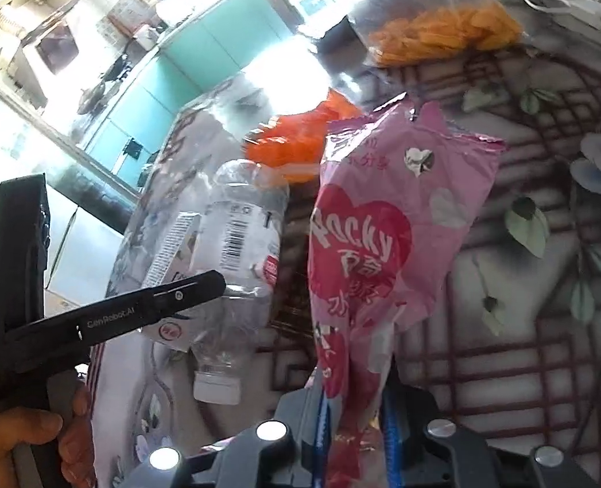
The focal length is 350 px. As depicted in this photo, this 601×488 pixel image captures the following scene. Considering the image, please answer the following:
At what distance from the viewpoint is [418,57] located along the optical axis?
11.99 inches

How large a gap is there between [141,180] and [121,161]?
21.0cm

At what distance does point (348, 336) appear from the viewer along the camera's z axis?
9.4cm

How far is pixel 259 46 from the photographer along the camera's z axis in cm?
237.7

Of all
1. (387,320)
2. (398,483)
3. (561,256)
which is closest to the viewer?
(398,483)

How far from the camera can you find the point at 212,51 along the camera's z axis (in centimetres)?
241.8

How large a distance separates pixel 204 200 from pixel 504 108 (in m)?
0.33

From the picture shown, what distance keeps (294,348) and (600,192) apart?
0.23 meters

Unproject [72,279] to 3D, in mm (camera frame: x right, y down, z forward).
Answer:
(-1194, 152, 1548)

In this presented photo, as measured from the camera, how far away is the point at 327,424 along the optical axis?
0.08 meters

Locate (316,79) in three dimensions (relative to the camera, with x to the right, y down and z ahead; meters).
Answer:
(0.014, -0.208, 0.414)

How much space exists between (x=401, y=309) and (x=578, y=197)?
0.530 feet

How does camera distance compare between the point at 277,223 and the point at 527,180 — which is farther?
the point at 277,223

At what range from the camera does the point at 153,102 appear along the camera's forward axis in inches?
89.71

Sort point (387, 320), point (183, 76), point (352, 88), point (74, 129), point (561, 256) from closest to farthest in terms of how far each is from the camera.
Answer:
point (387, 320)
point (561, 256)
point (352, 88)
point (74, 129)
point (183, 76)

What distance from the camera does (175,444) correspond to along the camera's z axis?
0.830 ft

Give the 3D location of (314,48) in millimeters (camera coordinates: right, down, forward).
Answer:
(9, -263, 423)

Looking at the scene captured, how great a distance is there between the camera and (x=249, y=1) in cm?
205.0

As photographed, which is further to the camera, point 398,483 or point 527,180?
point 527,180

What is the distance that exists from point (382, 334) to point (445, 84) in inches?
10.83

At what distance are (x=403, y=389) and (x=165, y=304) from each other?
146 millimetres

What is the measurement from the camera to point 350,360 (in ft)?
0.31
